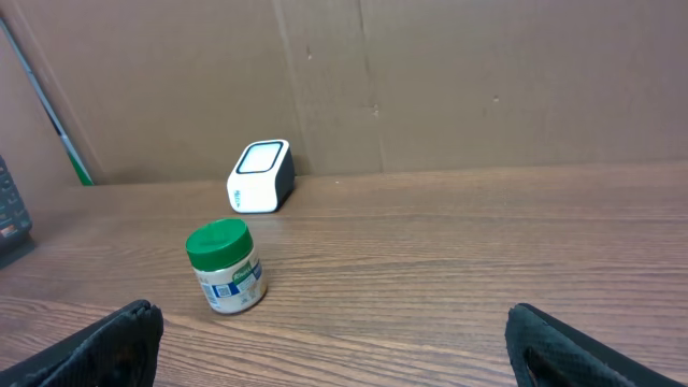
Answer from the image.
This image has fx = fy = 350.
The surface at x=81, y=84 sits 31.8 inches from the camera.
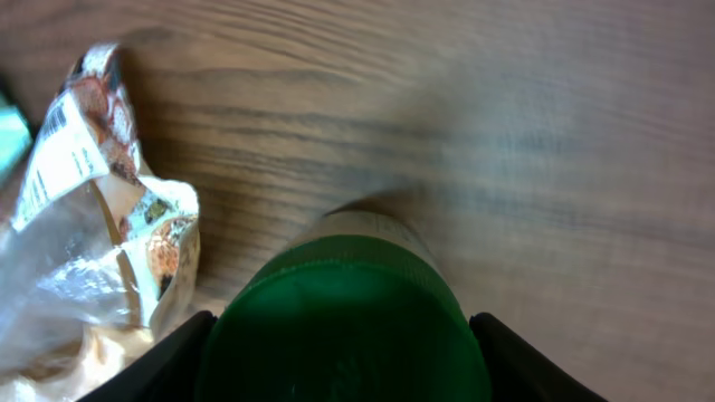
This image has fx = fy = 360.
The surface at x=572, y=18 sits 5.6 inches from the camera.
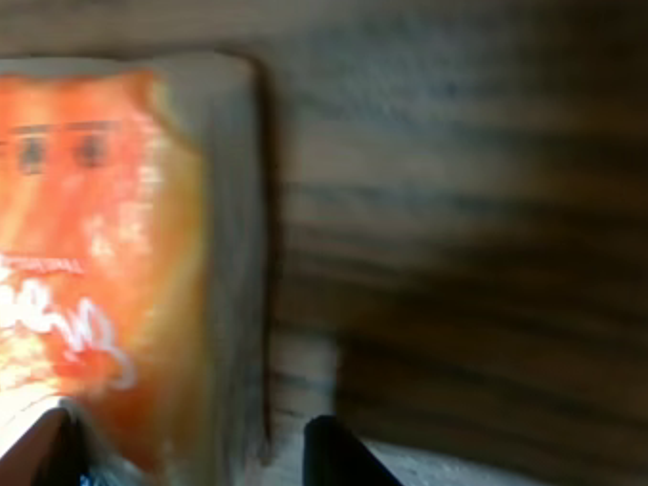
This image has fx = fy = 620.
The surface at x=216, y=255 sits 3.2 inches from the camera.
